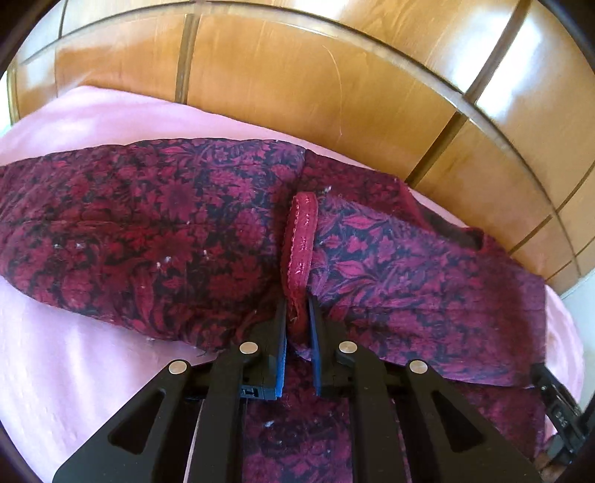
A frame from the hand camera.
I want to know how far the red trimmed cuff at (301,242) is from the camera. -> 12.3 centimetres.
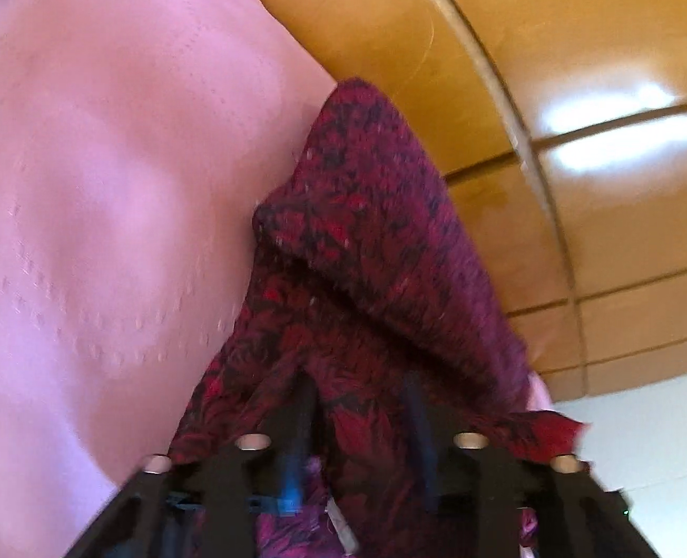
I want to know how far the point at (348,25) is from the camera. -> 31.5 centimetres.
